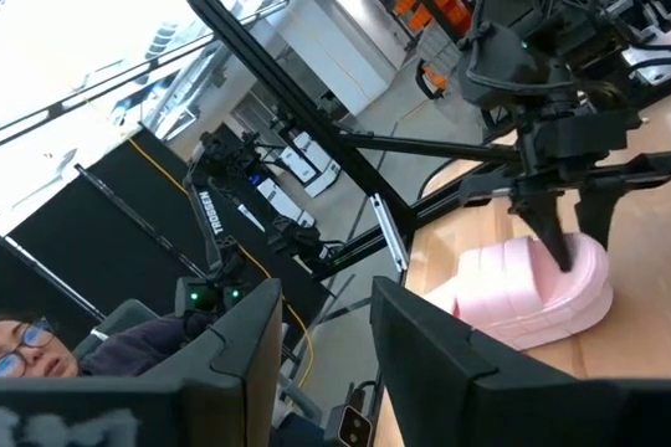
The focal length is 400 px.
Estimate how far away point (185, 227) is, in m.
2.496
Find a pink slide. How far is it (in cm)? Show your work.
Position in the image: (528, 303)
Edges: (506, 242), (534, 346)
Size in pixels = sqrt((534 - 506)**2 + (346 - 242)**2) = 108 px
Real size ~ 10.2 cm
Depth = focal length * real size / size in pixels = 400 * 10.2 / 108 = 37.8 cm
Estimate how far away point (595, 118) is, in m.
0.318
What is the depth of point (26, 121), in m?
2.673
